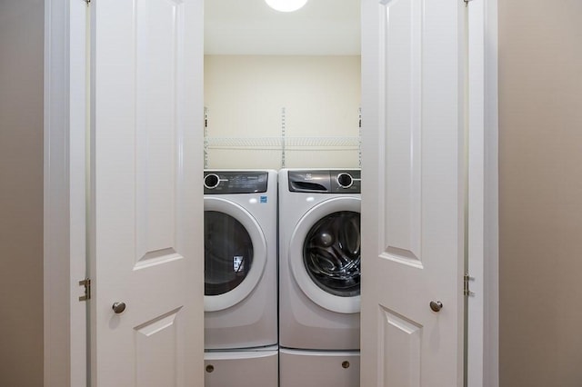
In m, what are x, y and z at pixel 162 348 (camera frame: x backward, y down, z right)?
(-0.95, 0.54, -0.45)

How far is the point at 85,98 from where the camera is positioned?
30.1 inches

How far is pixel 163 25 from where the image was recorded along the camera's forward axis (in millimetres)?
932

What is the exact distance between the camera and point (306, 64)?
6.97ft

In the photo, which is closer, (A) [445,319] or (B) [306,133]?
(A) [445,319]

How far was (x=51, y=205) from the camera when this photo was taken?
750 millimetres

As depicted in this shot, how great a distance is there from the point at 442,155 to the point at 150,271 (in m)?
0.98

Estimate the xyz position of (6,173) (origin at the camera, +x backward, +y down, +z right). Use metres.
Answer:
(-0.80, -0.06, -0.84)

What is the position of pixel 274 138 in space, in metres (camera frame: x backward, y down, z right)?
(-2.10, -0.43, -0.13)

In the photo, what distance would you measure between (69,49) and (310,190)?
42.4 inches

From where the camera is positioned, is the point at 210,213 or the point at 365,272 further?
the point at 210,213

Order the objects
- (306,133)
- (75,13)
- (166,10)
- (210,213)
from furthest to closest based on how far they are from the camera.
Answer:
(306,133) > (210,213) > (166,10) > (75,13)

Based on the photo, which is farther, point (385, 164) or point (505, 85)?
point (385, 164)

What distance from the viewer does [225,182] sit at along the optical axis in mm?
1471

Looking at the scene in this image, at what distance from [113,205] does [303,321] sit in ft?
3.47

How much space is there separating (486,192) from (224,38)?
6.13ft

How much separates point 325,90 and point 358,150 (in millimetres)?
539

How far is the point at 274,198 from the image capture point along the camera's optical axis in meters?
1.47

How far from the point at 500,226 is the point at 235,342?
1.29m

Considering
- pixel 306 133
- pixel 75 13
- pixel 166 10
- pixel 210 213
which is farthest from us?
pixel 306 133

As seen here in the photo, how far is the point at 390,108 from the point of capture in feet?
3.26

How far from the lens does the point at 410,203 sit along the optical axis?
2.99 feet

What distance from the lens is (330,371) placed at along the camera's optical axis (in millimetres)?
1413
